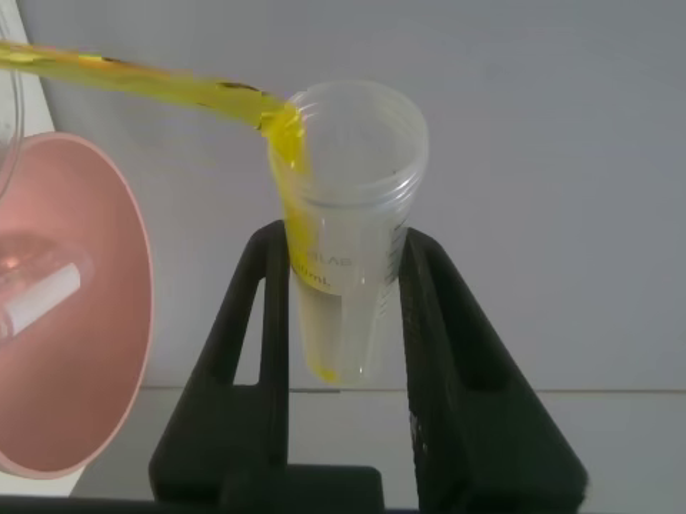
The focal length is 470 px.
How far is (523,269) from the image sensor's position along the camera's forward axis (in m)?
0.346

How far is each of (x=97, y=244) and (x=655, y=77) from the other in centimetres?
33.7

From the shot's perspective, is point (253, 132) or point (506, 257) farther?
point (506, 257)

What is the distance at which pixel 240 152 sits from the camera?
11.88 inches

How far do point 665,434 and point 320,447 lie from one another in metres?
0.302

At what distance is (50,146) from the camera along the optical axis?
0.634ft

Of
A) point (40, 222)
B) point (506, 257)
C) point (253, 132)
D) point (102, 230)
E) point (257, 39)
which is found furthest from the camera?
point (506, 257)

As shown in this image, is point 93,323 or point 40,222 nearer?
point 40,222

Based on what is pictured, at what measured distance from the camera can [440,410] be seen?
80 mm

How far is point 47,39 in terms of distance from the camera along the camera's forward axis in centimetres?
26.6

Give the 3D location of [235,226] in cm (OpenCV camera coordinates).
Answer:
(-7.7, -2.2, 32.6)

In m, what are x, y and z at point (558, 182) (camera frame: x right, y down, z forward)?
(0.139, -0.049, 0.315)

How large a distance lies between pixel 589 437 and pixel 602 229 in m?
0.206

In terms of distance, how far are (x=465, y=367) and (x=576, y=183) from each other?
272 mm

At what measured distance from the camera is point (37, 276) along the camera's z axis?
0.209 m

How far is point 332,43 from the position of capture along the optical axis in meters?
0.273

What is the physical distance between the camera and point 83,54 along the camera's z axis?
0.877 ft

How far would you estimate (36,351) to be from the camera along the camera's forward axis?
22.8 cm

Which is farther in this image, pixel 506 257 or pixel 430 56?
pixel 506 257

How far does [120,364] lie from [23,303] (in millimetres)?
69

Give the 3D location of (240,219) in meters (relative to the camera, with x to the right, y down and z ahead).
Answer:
(-0.073, -0.027, 0.324)

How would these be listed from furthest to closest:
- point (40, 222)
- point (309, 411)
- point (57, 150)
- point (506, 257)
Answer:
point (309, 411)
point (506, 257)
point (40, 222)
point (57, 150)

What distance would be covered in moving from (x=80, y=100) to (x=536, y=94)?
0.283 meters
